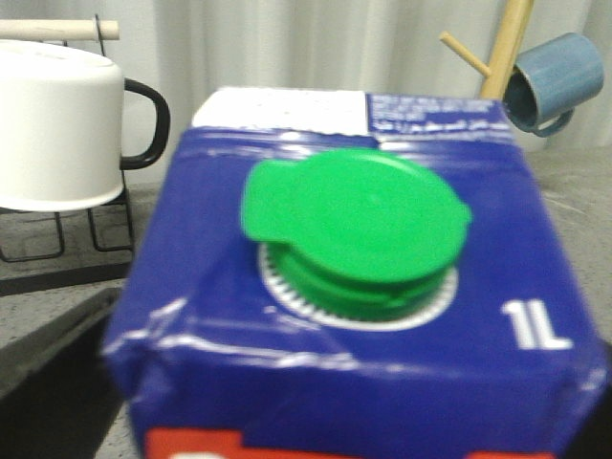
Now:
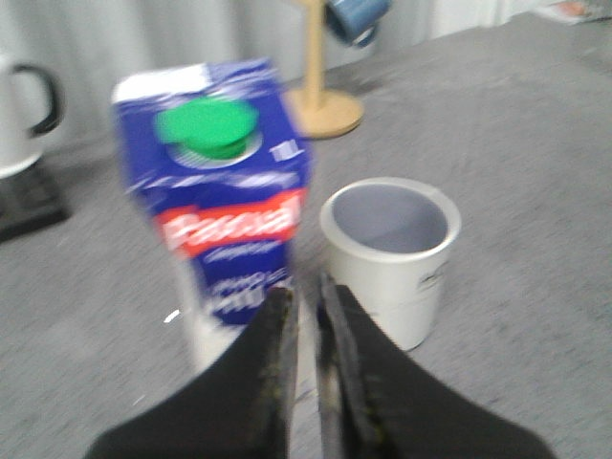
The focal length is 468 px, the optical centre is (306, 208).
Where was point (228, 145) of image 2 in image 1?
[384, 288]
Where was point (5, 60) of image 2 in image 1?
[114, 71]
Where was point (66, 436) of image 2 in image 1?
out of view
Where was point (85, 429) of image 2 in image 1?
out of view
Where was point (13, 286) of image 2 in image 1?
hidden
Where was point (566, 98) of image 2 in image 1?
out of view
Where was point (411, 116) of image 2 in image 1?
[598, 235]
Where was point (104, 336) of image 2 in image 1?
out of view
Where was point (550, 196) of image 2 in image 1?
out of view
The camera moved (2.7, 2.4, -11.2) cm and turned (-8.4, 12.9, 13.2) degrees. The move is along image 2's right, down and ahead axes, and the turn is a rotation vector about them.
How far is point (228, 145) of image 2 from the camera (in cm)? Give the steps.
In image 1: (384, 288)
Lens distortion: small
Corrected for the turn = (384, 288) rotated by (8.4, -12.9, -13.2) degrees = (286, 211)
Disparity in y = 211 - 145 = 66 px
Pixels from centre = 211 - 208 = 3 px
Depth = (focal length * move down - pixels from centre * move ahead) / disparity = (468 * 2.4 - 3 * (-11.2)) / 66 = (1123.2 - (-33.6)) / 66 = 1156.8 / 66 = 17.5 cm
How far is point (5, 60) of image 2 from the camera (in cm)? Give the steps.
In image 1: (114, 71)
Lens distortion: small
Corrected for the turn = (114, 71) rotated by (8.4, -12.9, -13.2) degrees = (-81, 39)
Disparity in x = -81 - 5 = -86 px
Pixels from centre = -81 - 306 = -387 px
Depth = (focal length * move right - pixels from centre * move ahead) / disparity = (468 * 2.7 - (-387) * (-11.2)) / (-86) = (1263.6 - 4334.4) / (-86) = -3070.8 / (-86) = 35.7 cm
